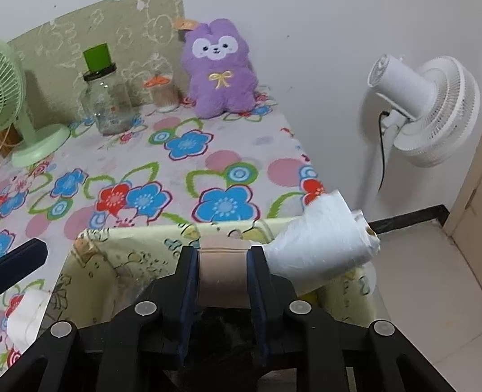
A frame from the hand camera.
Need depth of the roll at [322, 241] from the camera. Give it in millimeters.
around 109 mm
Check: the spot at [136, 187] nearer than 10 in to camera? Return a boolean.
false
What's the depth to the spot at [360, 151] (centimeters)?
around 81.3 cm
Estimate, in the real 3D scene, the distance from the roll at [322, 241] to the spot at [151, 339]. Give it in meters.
around 0.074 m
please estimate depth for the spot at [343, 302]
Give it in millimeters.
around 151 mm
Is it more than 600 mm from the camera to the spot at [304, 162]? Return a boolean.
false
